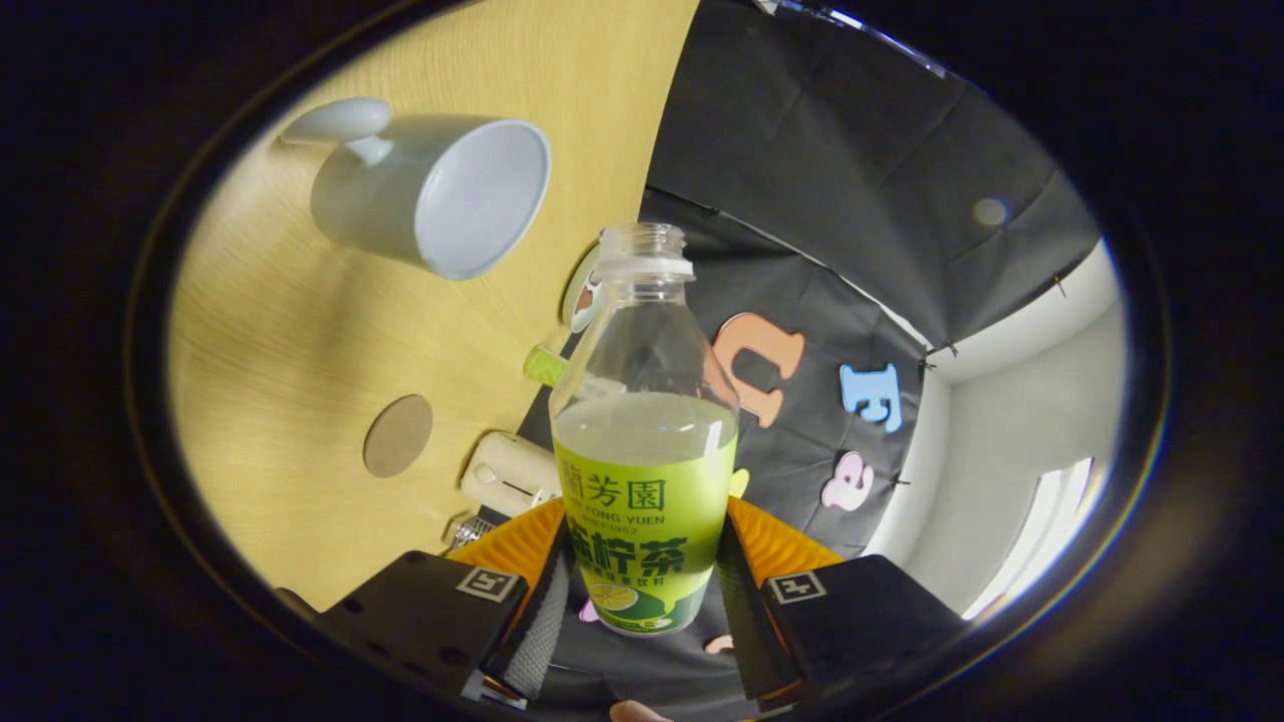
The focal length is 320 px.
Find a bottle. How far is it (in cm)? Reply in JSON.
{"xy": [644, 404], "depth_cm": 9.0}
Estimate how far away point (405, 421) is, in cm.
28.1
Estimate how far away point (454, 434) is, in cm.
42.7
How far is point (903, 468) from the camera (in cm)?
103.9
